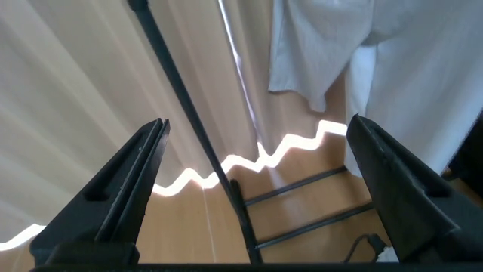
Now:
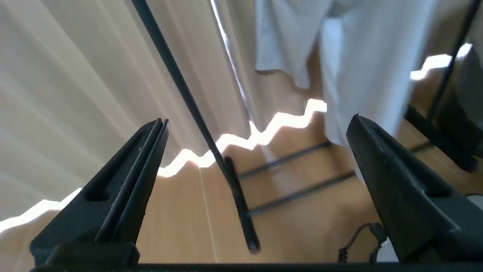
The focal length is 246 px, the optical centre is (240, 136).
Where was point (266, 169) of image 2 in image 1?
[274, 194]
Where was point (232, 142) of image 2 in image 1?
[238, 163]
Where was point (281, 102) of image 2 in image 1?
[292, 123]
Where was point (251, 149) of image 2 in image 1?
[258, 171]
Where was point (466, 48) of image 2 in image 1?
out of view
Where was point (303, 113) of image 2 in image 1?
[314, 135]
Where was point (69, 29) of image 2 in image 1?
[64, 46]
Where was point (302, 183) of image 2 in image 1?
[314, 212]
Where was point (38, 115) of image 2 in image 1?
[28, 136]
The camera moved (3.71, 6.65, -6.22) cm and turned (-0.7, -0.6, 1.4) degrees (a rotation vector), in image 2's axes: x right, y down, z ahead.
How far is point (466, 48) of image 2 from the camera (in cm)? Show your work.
Match in image 1: out of view, so can't triangulate
Estimated depth ≈ 69.1 cm
